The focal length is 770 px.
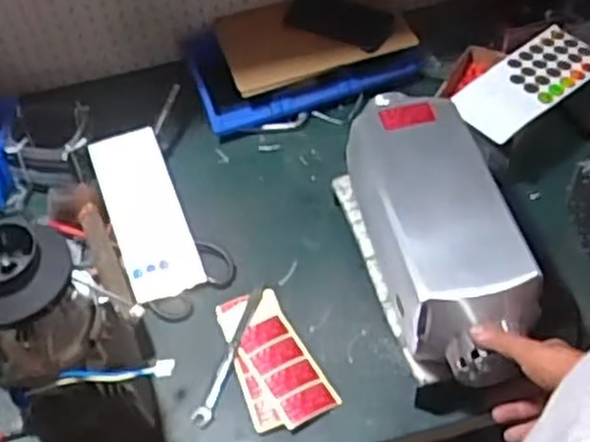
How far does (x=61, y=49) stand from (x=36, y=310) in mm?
729

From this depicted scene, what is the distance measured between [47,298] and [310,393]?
374 millimetres

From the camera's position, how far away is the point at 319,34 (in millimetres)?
1243

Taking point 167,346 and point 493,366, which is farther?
point 167,346

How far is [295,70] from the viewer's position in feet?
3.840

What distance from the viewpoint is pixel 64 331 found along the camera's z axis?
760 mm

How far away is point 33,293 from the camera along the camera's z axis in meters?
0.666

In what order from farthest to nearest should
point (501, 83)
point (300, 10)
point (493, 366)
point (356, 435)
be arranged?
point (300, 10) > point (501, 83) > point (356, 435) > point (493, 366)

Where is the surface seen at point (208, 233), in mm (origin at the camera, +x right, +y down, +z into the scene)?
(-121, 17, 1079)

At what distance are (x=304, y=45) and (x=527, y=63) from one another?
0.356m

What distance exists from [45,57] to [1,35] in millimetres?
76

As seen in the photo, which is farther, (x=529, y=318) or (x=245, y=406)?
(x=245, y=406)

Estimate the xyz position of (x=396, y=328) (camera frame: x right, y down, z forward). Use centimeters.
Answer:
(12.0, 12.7, 90.7)

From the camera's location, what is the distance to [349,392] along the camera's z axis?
933mm

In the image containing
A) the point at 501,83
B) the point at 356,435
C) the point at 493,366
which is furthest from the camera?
the point at 501,83

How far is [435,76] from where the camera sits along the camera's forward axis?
126.9cm

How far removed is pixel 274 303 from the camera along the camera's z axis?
1008 mm

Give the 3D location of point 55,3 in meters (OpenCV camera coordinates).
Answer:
(-0.380, -0.345, 1.216)

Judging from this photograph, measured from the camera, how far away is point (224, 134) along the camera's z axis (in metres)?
1.212

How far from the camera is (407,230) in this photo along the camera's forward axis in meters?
0.874

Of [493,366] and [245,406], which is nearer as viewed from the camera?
[493,366]

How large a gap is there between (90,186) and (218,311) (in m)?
0.275

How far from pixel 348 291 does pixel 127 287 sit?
29.7 cm
